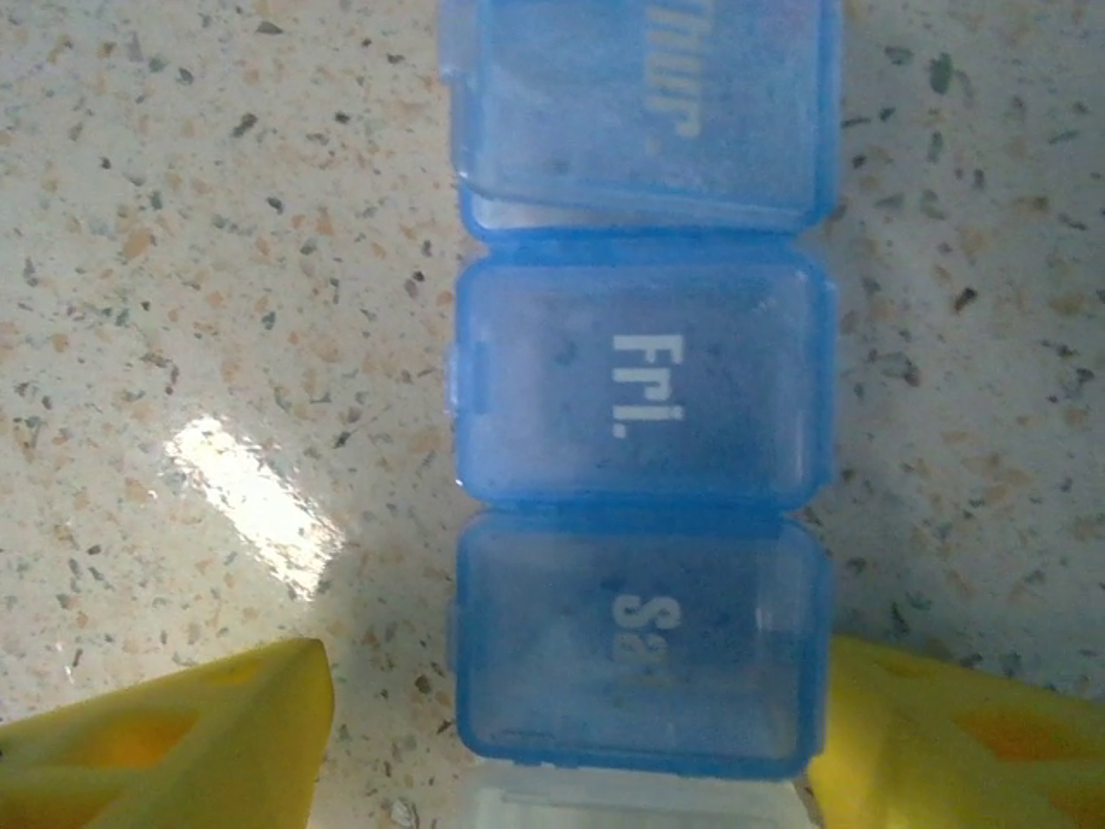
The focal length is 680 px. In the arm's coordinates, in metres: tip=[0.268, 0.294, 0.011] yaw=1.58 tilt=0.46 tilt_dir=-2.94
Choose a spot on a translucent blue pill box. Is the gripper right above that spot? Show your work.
Translucent blue pill box: at (653, 639)
Going straight down, the gripper lands at: (565, 672)
Offset right in the picture ≈ 0.011 m
Offset up in the picture ≈ 0.011 m
Picture right, in the arm's axes = (cos(yaw), sin(yaw)) = (cos(1.58), sin(1.58)) = (-0.009, 1.000)
Picture up, in the arm's axes = (-sin(yaw), cos(yaw)) = (-1.000, -0.009)
Move = offset right · picture right + offset up · picture up = 0.011 · (-0.009, 1.000) + 0.011 · (-1.000, -0.009) = (-0.011, 0.011) m
Goal = tip + move = (0.268, 0.294) + (-0.011, 0.011) = (0.257, 0.305) m
Distance to move = √((-0.011)² + 0.011²) = 0.016 m
Lined up (within 0.02 m)? 0.016 < 0.02, so yes
